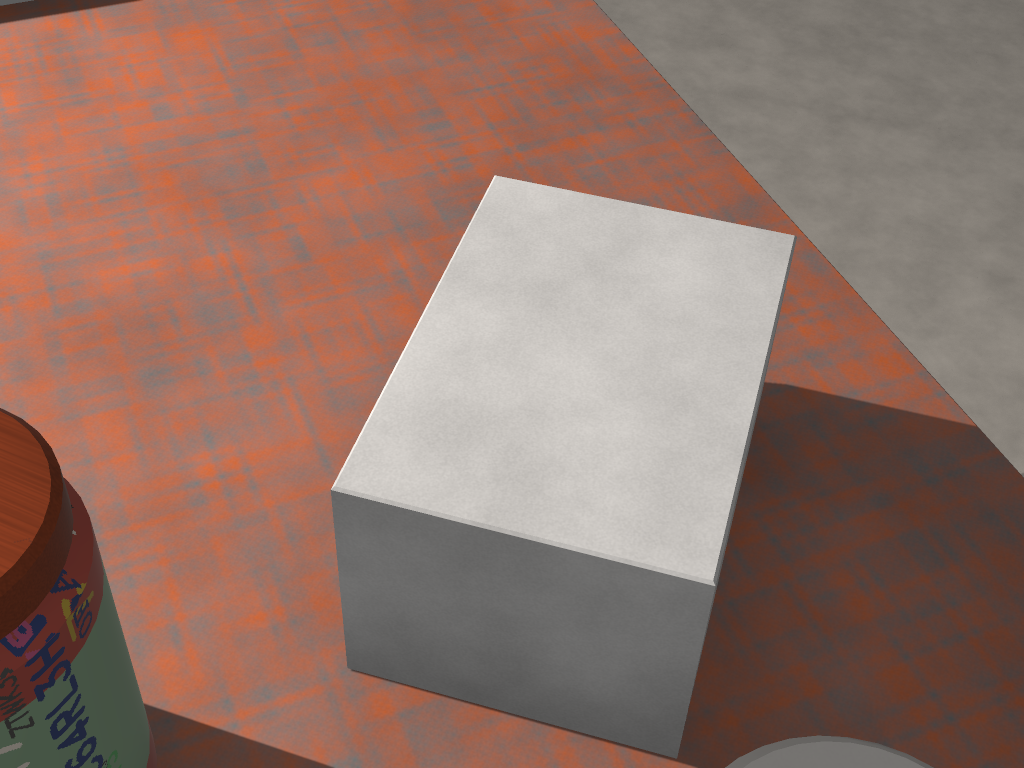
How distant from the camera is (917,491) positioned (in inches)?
17.42

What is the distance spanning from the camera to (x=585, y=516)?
32.8 centimetres

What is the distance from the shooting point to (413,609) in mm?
357

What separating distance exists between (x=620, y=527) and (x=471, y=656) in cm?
6.6

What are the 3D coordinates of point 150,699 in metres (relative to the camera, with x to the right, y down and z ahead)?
(-0.101, 0.088, 0.378)

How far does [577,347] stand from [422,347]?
0.04 metres

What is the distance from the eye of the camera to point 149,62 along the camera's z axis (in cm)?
61.2

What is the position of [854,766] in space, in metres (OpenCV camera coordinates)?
(0.083, 0.093, 0.331)

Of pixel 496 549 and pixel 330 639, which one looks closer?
pixel 496 549

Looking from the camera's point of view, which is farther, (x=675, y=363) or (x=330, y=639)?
(x=330, y=639)

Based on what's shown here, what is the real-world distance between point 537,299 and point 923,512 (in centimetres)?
15.0

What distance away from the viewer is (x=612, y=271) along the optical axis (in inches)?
15.54

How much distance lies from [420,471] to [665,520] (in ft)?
0.20

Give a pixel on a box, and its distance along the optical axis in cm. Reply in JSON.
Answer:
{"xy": [562, 462], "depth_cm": 34.1}

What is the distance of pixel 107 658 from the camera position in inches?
12.00

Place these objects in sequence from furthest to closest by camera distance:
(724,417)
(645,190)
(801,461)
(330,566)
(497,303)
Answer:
(645,190), (801,461), (330,566), (497,303), (724,417)

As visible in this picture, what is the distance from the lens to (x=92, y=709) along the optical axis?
0.30 meters

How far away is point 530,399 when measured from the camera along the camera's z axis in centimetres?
35.6
